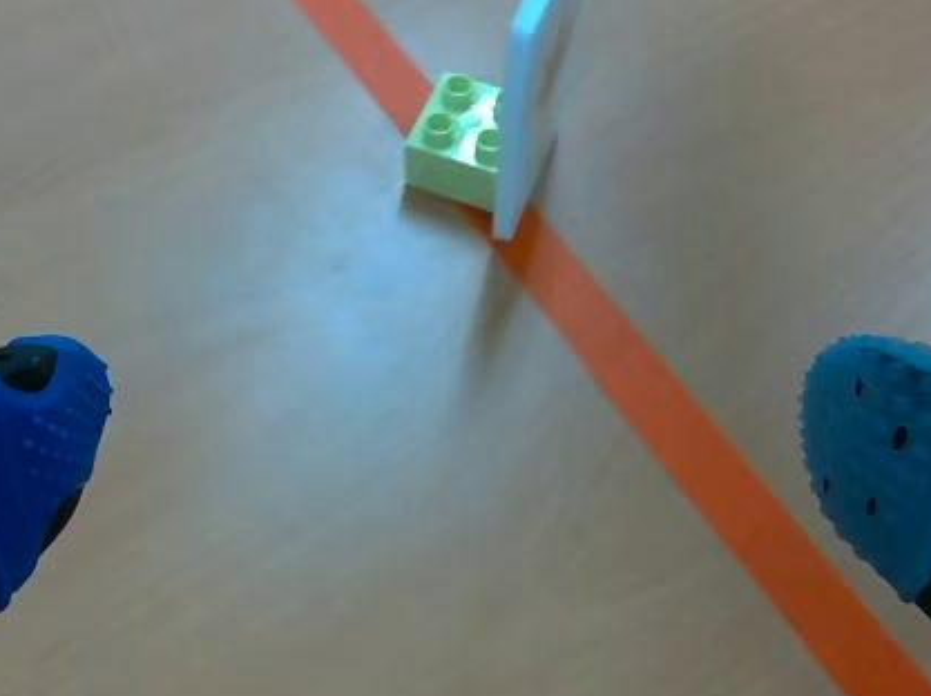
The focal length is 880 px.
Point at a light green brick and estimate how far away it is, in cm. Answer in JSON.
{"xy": [452, 150], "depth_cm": 24.5}
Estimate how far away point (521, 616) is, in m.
0.212
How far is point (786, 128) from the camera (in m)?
0.274
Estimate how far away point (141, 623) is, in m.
0.208
